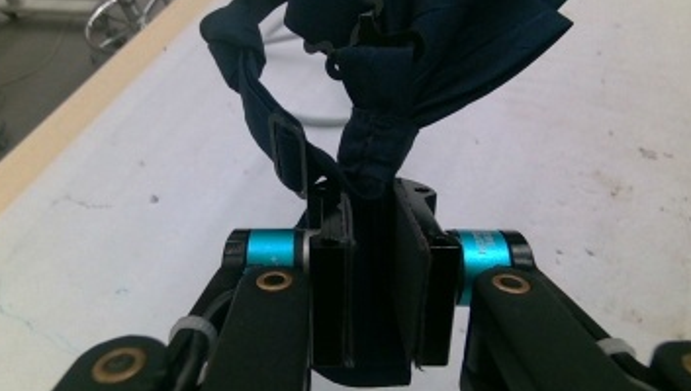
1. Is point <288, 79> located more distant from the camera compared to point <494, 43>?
yes
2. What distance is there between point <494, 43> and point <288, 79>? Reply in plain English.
About 0.231 m.
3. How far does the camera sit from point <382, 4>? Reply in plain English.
Depth: 0.083 m.
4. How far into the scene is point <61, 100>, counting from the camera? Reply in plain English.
I'd say 1.294 m.
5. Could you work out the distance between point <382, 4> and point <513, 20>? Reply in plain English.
Close to 0.026 m.
